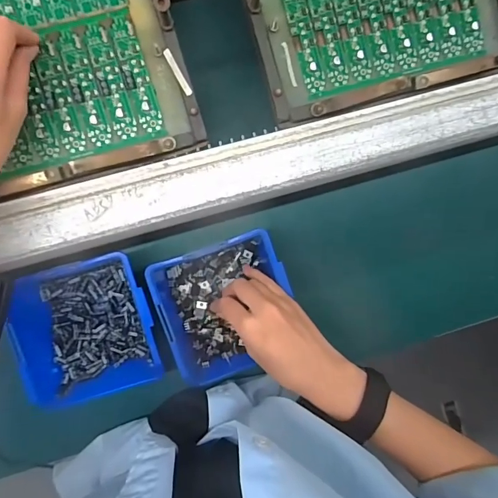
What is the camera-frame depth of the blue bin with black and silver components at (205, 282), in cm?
41.3
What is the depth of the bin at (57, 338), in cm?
40.3
